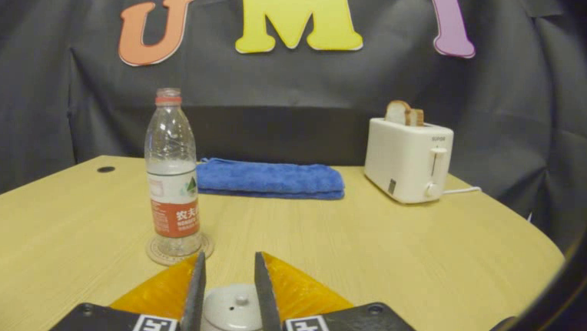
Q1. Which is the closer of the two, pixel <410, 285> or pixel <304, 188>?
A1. pixel <410, 285>

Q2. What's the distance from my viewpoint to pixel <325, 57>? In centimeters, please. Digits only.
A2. 60.3

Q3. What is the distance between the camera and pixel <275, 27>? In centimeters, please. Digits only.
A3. 59.6

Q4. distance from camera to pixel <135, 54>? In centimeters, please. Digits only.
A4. 62.3

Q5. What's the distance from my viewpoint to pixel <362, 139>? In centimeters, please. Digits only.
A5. 66.1

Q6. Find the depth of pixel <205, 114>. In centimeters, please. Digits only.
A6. 65.5

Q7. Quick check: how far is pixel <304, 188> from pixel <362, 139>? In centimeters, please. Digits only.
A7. 27.4

